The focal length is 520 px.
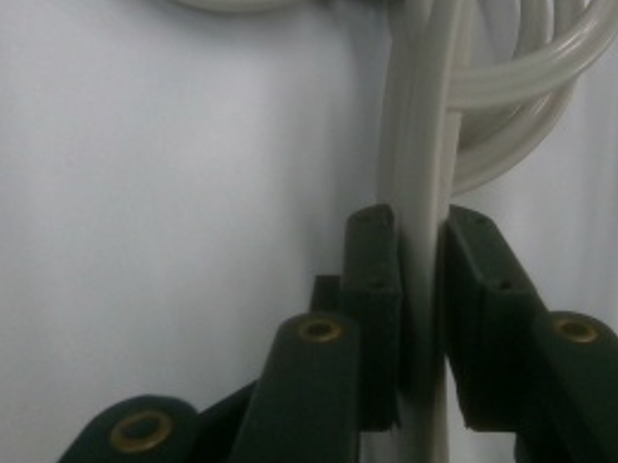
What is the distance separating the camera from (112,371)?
0.11 metres

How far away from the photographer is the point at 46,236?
0.373 ft

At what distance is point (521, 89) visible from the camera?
95 mm

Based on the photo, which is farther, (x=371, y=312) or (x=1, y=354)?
(x=1, y=354)

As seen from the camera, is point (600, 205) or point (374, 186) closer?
point (374, 186)

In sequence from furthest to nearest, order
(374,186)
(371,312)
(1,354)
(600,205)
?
1. (600,205)
2. (374,186)
3. (1,354)
4. (371,312)

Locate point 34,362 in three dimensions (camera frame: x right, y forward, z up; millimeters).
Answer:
(-53, 108, -25)

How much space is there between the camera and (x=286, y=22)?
0.14 meters

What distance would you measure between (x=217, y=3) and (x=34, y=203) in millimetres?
65

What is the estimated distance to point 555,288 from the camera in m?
0.15

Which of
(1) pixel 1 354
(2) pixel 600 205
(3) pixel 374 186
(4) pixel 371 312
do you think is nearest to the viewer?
(4) pixel 371 312

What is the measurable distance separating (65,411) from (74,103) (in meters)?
0.07

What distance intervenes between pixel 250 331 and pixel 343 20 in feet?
0.29

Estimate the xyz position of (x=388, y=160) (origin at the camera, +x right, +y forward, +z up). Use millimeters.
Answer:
(20, 130, 18)

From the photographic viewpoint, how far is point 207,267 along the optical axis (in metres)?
0.12

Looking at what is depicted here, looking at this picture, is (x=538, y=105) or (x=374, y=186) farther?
(x=374, y=186)

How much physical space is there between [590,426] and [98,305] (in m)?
0.10

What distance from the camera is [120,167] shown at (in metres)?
0.12

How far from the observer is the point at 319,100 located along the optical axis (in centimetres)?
13.8

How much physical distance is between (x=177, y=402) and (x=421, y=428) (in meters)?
0.04

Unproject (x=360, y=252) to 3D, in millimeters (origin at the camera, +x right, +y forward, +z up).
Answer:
(8, 83, -3)

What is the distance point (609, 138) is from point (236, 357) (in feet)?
0.47

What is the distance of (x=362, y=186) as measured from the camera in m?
0.14
